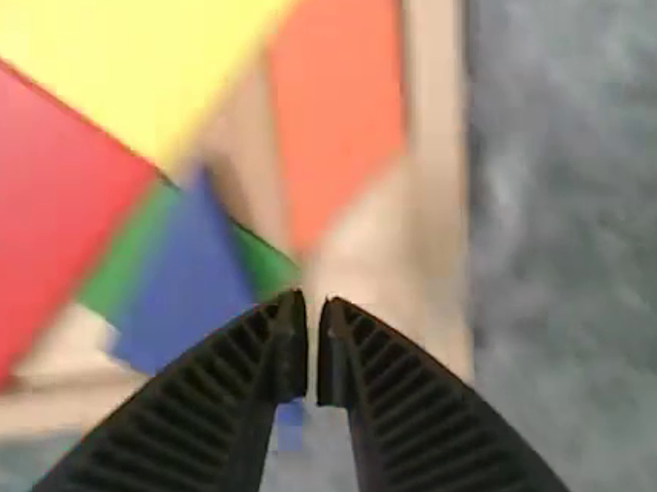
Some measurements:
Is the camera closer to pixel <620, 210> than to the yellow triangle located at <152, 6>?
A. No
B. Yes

A

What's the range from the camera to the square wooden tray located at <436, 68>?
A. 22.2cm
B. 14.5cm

B

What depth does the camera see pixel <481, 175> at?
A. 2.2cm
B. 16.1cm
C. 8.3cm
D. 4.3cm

B

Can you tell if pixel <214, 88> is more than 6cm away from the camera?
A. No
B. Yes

B

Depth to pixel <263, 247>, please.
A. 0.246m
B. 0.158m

B

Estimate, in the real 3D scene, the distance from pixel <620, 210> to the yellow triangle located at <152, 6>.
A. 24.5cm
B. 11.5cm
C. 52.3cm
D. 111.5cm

B

